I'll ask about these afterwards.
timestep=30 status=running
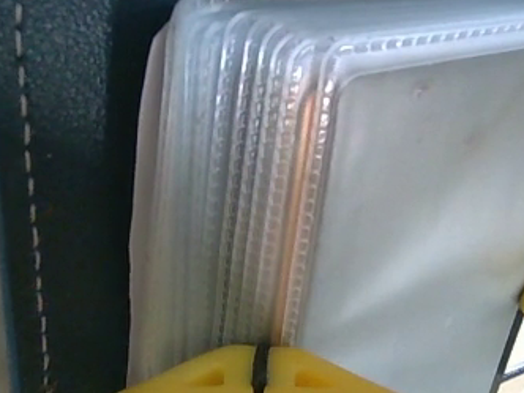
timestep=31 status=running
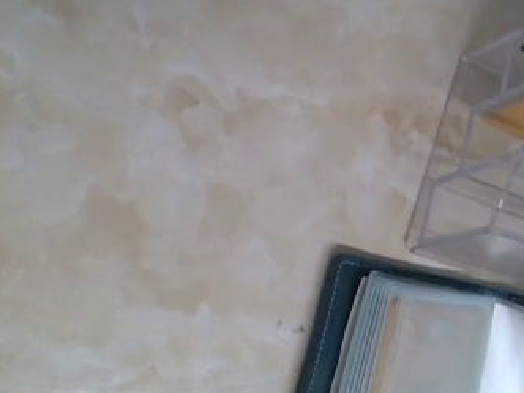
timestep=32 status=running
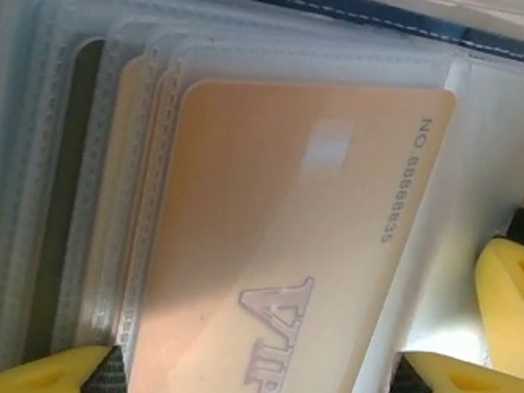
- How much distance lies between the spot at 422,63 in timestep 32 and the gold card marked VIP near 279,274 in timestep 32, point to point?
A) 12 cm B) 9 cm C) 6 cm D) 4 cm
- D
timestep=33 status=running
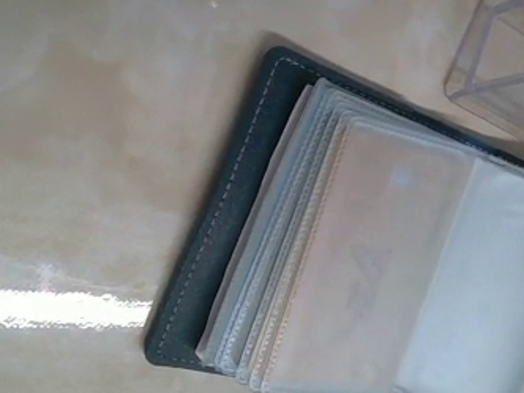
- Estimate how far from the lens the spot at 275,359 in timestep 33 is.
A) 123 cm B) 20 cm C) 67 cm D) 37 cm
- B
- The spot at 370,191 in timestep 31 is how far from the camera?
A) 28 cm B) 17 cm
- A
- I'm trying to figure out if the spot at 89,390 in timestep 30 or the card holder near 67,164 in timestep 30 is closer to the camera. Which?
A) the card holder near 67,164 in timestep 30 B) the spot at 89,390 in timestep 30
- A
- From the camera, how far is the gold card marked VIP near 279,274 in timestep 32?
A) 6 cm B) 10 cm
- B
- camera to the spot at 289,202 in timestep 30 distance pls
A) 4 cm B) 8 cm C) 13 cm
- B
